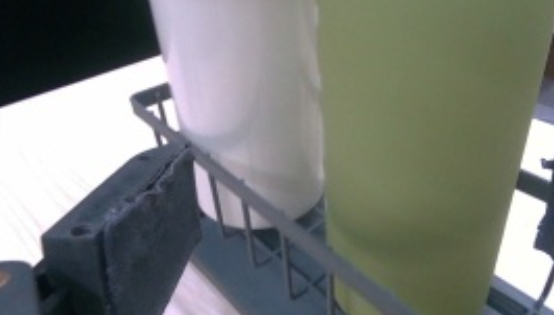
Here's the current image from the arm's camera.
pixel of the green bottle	(436, 92)
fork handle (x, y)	no fork handle in view
